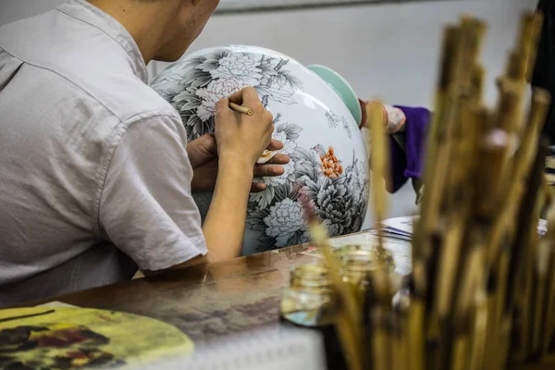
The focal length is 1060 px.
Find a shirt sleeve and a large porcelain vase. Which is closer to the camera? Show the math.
Shirt sleeve: at (153, 196), depth ≈ 157.2 cm
Large porcelain vase: at (296, 125), depth ≈ 186.7 cm
Comparison: 157.2 < 186.7
Closer: shirt sleeve
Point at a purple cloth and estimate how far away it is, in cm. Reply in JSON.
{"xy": [412, 149], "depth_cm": 252.2}
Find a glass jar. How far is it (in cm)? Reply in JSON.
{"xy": [309, 297], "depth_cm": 130.2}
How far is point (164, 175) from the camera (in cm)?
157.3
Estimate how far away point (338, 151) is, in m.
1.886
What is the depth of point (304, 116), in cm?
186.6
